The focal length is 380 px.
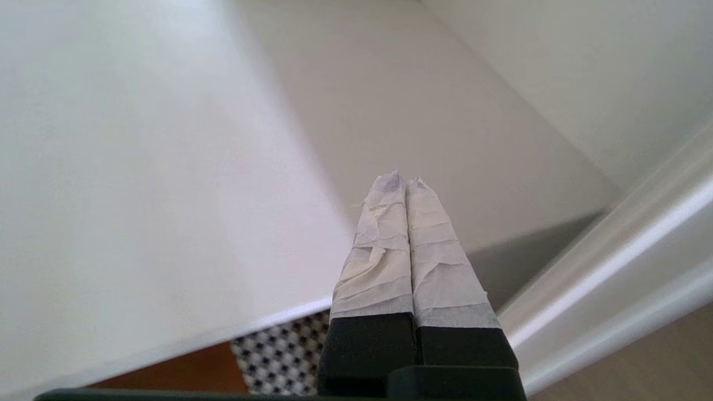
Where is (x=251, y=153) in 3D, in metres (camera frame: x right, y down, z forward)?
(-0.083, -0.038, 0.308)

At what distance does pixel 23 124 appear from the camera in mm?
309

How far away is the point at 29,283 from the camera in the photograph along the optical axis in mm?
234

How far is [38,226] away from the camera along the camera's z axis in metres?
0.261

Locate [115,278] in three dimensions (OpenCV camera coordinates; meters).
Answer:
(-0.152, 0.049, 0.241)

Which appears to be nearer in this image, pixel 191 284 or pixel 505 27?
pixel 191 284

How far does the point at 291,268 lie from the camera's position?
0.804 feet

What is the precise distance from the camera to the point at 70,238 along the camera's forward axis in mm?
258

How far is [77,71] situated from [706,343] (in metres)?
1.475

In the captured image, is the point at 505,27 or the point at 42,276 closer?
the point at 42,276

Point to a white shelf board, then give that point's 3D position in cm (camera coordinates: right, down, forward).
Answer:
[164,192], at (-14.3, -0.6, 28.7)

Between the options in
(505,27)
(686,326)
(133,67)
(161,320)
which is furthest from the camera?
(686,326)

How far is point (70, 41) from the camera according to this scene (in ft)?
1.211

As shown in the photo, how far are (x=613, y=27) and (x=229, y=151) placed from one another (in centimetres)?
39.6

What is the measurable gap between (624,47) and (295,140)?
34.4 cm

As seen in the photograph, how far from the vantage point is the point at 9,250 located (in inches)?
9.63

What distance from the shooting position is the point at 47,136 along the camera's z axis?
0.309m

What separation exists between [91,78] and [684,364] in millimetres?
1351

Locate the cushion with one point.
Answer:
(280, 357)
